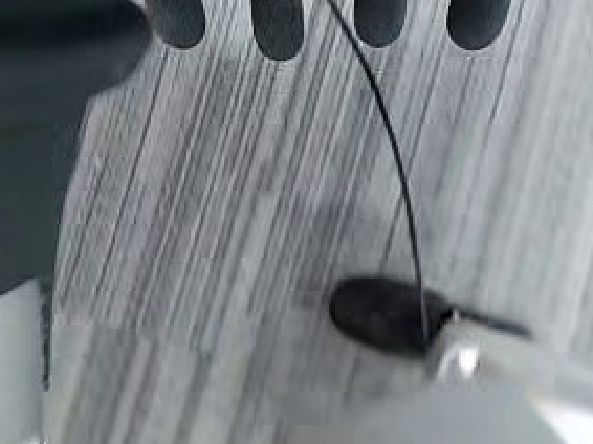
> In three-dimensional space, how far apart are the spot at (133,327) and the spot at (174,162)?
about 0.164 meters
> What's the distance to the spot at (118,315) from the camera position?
about 0.633 meters
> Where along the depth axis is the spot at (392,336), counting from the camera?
about 0.600 meters
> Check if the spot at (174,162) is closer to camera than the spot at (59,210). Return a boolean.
false
